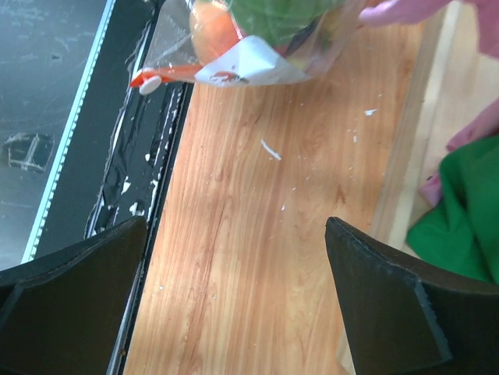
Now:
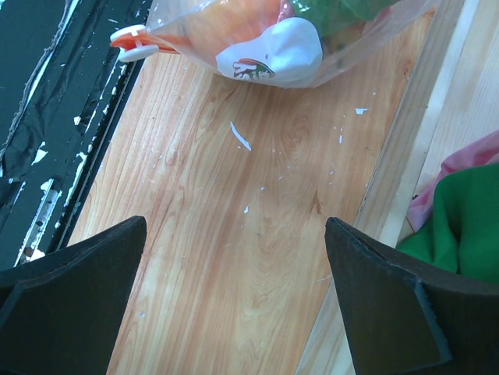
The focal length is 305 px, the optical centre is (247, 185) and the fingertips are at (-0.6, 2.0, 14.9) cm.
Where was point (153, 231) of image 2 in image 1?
[213, 233]
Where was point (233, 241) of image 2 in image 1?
[276, 233]
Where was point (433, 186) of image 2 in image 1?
[440, 166]
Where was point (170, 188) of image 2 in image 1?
[221, 198]
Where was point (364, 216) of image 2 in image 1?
[383, 201]
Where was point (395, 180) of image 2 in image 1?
[404, 167]
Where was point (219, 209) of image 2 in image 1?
[261, 210]
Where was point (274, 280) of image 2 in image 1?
[313, 261]
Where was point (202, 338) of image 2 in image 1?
[261, 312]
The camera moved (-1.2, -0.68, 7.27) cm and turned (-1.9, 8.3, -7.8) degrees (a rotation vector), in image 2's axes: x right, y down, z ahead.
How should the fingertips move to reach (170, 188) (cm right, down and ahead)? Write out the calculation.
In image 1: (221, 198)
Lens distortion: small
Without the rotation = (221, 198) rotated by (1.9, -8.3, 7.8) degrees = (175, 181)
Parallax in y = 181 - 188 = -7 px, too small to triangulate
Depth by eye ≈ 27.6 cm
Right of the camera = (x - centre x) · depth / focal length = (170 - 247) · 27.6 / 305 = -7.0 cm
Down from the camera = (y - centre y) · depth / focal length = (188 - 185) · 27.6 / 305 = 0.3 cm
Offset = (right, down, depth) - fingertips = (-7.0, 0.3, 27.6) - (-0.6, 2.0, 14.9) = (-6.4, -1.7, 12.7) cm
Between the fingers? no
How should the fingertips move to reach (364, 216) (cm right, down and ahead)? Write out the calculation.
In image 1: (383, 201)
Lens distortion: small
Without the rotation = (383, 201) rotated by (1.9, -8.3, 7.8) degrees = (330, 205)
Parallax in x = 330 - 364 = -34 px
Pixels from centre = 330 - 247 = 83 px
Depth = (focal length · move right - pixels from centre · move ahead) / parallax = (305 · (-1.2) - 83 · 7.27) / (-34) = (-366 - 603.41) / (-34) = -969.41 / (-34) = 28.5 cm
Right of the camera = (x - centre x) · depth / focal length = (364 - 247) · 28.5 / 305 = 10.9 cm
Down from the camera = (y - centre y) · depth / focal length = (216 - 185) · 28.5 / 305 = 2.9 cm
Offset = (right, down, depth) - fingertips = (10.9, 2.9, 28.5) - (-0.6, 2.0, 14.9) = (11.5, 0.9, 13.6) cm
Between the fingers? no
